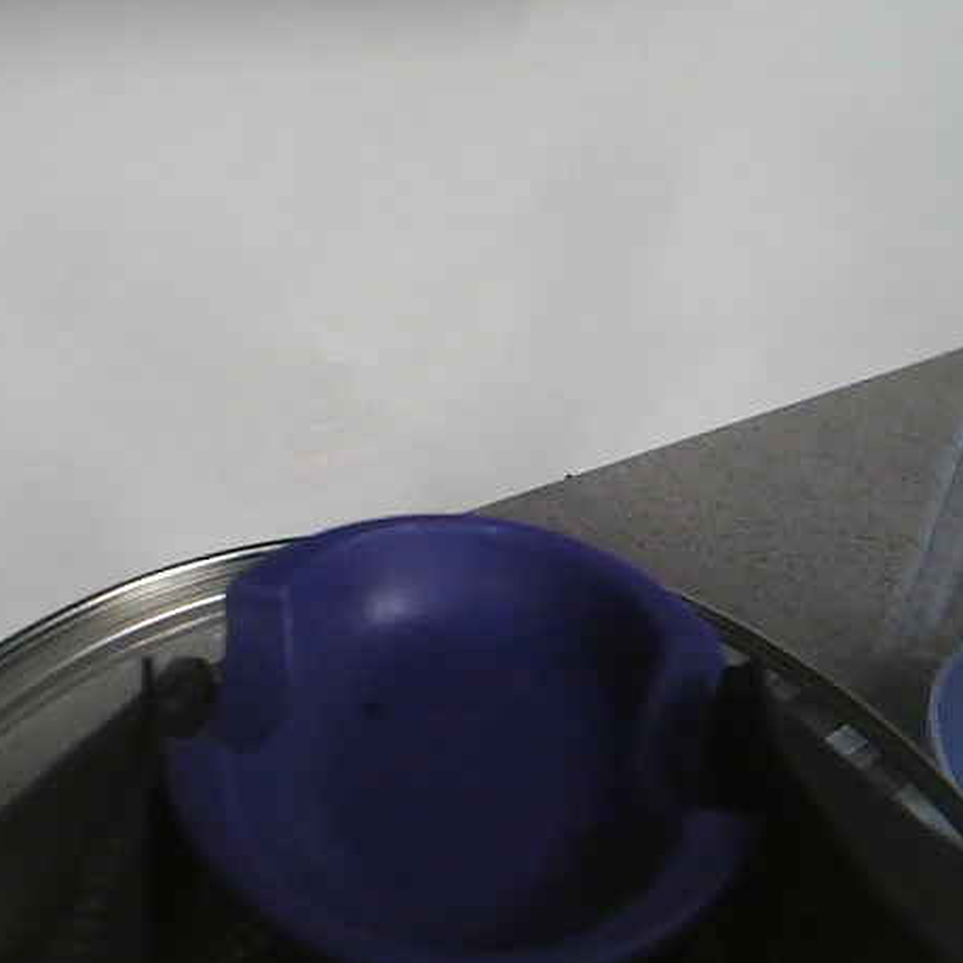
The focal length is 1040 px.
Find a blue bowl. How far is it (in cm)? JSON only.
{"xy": [446, 769], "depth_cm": 11.1}
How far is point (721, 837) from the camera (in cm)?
9.4
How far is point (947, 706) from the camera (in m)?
0.344
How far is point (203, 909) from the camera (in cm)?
11.0
